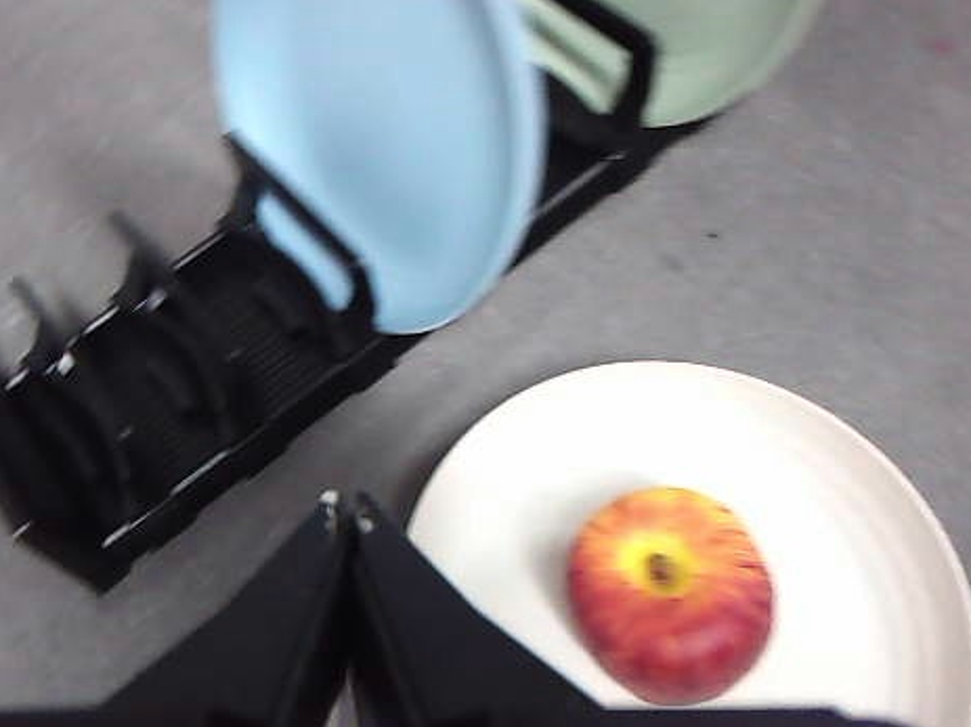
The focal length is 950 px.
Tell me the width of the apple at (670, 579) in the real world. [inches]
Somewhere near 2.5 inches.
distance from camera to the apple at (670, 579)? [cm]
31.5 centimetres or so.
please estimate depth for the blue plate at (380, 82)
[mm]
Maybe 419 millimetres.
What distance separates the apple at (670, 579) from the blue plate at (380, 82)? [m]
It's about 0.237 metres.
